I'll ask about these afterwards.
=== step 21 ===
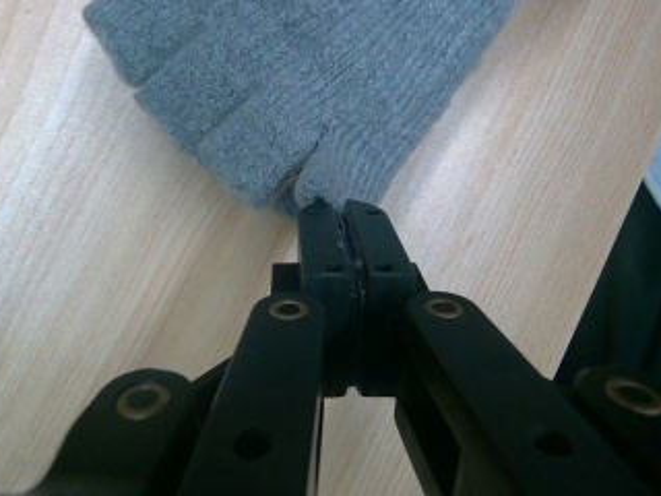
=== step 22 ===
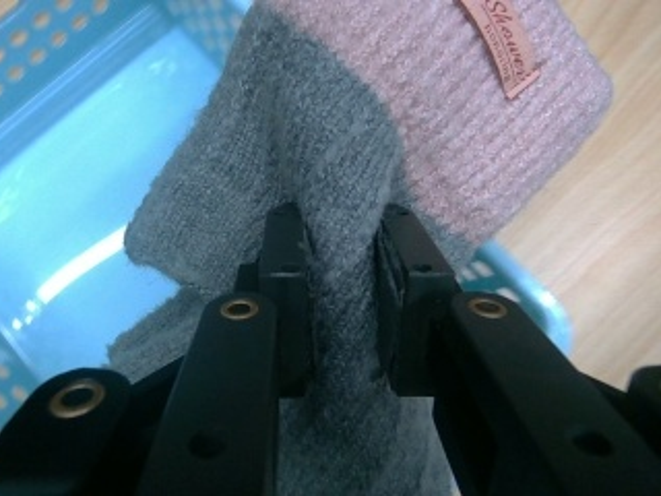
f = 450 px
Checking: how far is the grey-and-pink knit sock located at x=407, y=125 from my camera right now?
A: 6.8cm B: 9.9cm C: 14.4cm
B
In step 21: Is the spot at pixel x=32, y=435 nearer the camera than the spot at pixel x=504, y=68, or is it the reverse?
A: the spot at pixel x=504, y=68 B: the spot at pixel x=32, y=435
B
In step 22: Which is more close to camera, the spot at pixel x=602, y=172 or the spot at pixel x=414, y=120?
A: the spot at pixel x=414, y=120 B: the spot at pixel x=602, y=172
A
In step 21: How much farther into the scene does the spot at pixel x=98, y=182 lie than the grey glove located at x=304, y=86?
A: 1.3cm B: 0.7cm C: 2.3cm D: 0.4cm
C
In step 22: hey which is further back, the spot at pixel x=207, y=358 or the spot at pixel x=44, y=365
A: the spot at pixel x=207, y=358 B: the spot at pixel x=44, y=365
B
